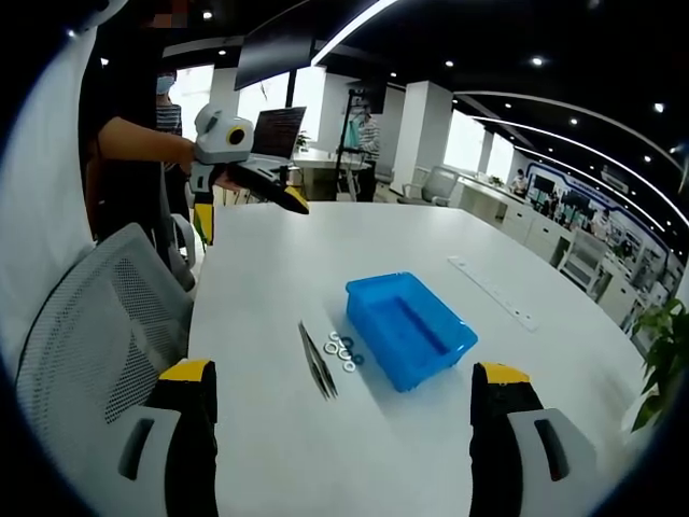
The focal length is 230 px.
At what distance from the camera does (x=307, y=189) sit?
284.5 cm

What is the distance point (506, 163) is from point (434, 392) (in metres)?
7.576

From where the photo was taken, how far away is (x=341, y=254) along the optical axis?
1.641 feet

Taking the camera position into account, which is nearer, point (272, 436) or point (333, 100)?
point (272, 436)

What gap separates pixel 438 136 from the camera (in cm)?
363.4

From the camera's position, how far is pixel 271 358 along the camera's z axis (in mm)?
252

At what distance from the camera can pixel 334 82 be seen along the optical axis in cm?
340.8

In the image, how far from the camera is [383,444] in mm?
174

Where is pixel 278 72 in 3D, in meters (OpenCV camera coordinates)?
(-0.251, -0.703, 0.591)

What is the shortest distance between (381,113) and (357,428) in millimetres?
1971

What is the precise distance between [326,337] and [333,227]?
0.383m

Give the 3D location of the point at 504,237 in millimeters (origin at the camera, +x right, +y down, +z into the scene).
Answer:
(737, -119, 869)

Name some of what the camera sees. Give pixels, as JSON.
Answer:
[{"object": "grey mesh chair", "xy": [98, 324]}]

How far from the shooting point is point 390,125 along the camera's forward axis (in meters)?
4.103

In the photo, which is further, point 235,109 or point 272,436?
point 235,109

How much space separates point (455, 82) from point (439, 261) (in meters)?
4.479

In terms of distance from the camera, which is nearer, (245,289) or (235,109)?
(245,289)

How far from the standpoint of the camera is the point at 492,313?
380 mm
